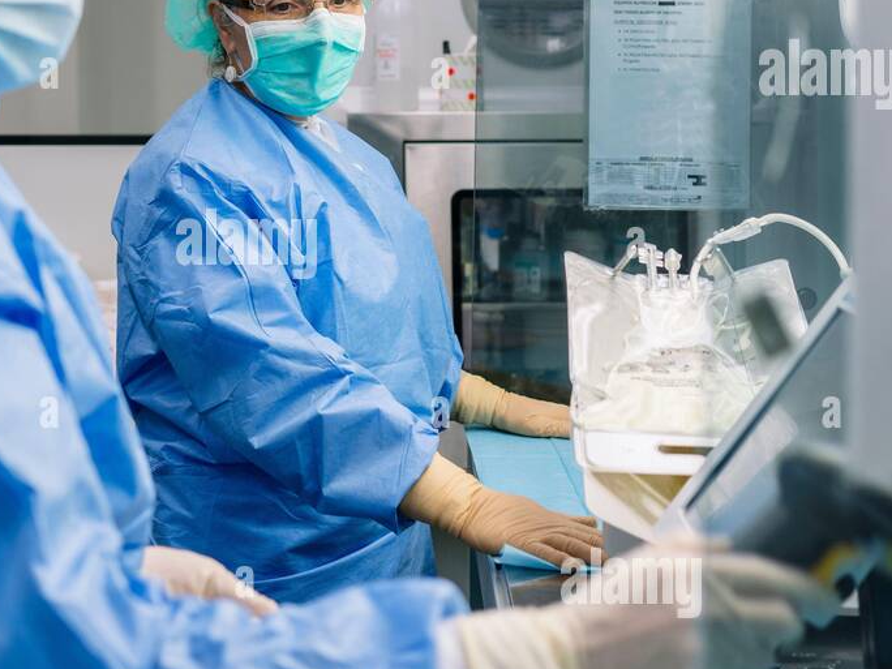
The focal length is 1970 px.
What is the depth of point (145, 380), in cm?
194.8
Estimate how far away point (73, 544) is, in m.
1.047
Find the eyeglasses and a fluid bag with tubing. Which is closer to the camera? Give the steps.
Eyeglasses: at (309, 3), depth ≈ 202.7 cm
Fluid bag with tubing: at (669, 346), depth ≈ 162.4 cm
Compare the depths: 162.4 < 202.7
Answer: fluid bag with tubing
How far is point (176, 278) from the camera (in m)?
1.823
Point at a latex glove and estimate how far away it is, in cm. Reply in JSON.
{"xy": [638, 640], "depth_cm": 106.3}
